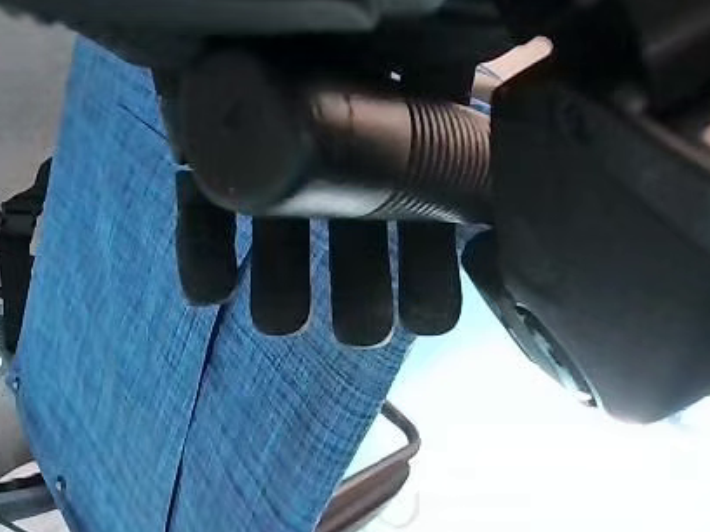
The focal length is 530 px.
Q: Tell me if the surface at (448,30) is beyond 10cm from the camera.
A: no
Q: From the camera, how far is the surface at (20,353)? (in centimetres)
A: about 44.7cm
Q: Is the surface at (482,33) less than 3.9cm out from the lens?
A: no
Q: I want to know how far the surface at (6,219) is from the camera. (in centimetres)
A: about 71.7cm
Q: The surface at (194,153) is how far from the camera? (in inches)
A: about 3.1in
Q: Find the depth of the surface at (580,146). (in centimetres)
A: about 6.7cm
